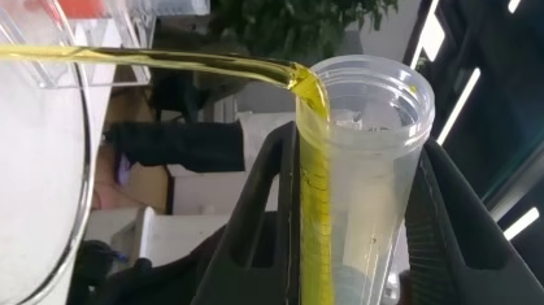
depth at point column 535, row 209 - 3.49 metres
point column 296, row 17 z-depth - 2.81 metres
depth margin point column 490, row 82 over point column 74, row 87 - 3.38 metres
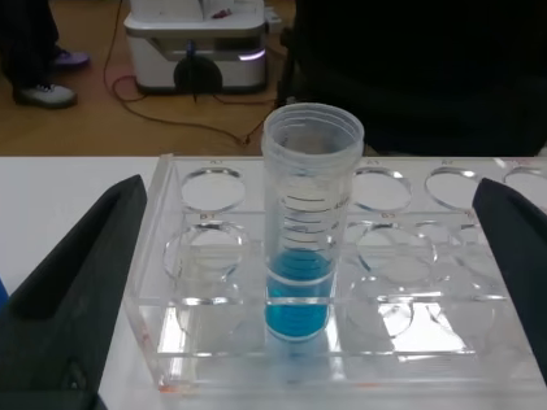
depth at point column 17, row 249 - 0.24 metres
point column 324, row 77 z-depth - 0.86 metres
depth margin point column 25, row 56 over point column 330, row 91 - 0.80 metres
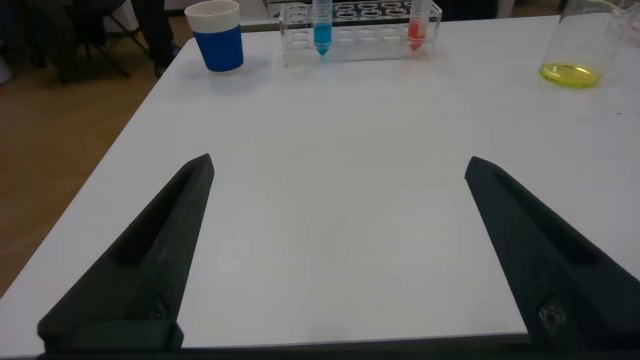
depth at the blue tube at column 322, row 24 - 0.48 metres
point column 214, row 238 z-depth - 0.27 metres
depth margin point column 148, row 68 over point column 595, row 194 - 1.96 metres
